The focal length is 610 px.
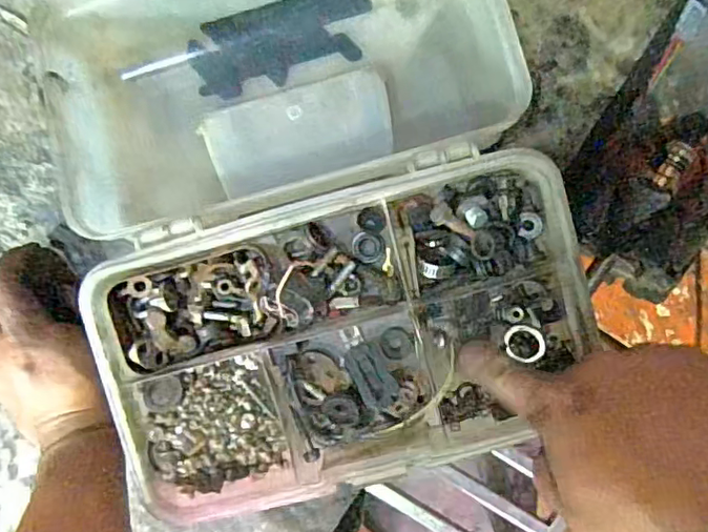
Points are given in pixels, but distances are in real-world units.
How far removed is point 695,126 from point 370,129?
29.1cm

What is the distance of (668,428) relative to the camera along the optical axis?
0.248 metres

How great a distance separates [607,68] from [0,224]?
1.520 feet

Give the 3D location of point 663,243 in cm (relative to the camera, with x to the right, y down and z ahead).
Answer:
(22.0, -1.6, 42.6)

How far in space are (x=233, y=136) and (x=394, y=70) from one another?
0.402 ft

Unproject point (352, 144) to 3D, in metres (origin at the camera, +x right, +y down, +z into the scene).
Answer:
(0.000, -0.083, 0.418)

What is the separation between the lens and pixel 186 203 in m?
0.419

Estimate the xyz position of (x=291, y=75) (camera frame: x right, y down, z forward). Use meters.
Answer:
(-0.044, -0.136, 0.440)

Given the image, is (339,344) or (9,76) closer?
(339,344)

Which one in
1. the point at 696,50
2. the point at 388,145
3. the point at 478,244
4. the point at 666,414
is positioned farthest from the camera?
the point at 696,50

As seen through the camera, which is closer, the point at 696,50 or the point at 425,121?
the point at 425,121

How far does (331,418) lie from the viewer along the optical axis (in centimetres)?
36.7

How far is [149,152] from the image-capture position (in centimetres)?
44.5

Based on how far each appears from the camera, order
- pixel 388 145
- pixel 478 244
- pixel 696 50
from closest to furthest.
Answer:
pixel 478 244, pixel 388 145, pixel 696 50

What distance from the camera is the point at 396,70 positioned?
1.428 ft

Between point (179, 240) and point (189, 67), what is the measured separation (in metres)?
0.166

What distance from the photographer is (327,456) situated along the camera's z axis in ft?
1.186

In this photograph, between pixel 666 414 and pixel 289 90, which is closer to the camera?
pixel 666 414

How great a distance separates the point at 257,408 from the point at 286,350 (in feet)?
0.149

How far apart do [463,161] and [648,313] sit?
11.16 inches

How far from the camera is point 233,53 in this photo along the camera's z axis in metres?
0.444

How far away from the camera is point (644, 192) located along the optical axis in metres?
0.428

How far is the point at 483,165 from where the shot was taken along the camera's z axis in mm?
338
